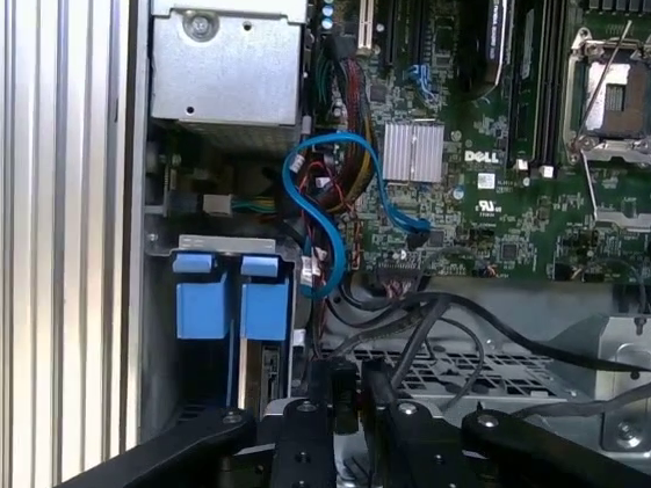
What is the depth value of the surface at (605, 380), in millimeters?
In camera coordinates, the surface at (605, 380) has a depth of 286 millimeters.
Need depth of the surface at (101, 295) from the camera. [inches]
Looking through the camera, the surface at (101, 295) is about 14.1 inches away.
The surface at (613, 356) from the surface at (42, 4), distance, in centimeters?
The estimated distance from the surface at (42, 4) to the surface at (613, 356) is 46.7 centimeters.
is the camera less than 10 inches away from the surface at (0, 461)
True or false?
False.
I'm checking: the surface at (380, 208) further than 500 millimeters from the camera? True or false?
False.
